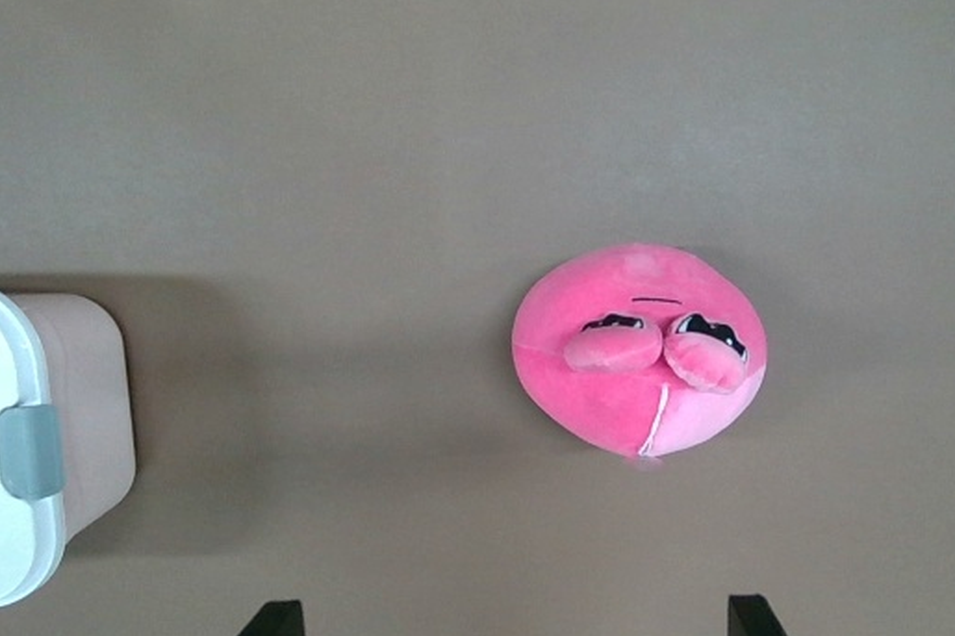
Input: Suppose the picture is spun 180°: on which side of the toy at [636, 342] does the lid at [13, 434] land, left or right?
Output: right
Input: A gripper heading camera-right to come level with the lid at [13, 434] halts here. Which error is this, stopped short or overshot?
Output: overshot
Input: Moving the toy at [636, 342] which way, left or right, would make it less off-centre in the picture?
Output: left
